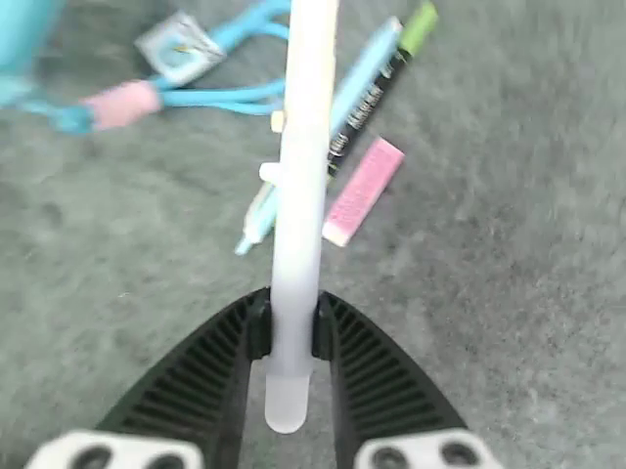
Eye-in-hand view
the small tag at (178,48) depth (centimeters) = 21.5
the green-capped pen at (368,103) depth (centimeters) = 23.1
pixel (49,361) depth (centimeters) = 23.1
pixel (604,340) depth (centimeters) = 26.8
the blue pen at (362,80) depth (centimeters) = 22.5
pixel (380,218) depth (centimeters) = 24.1
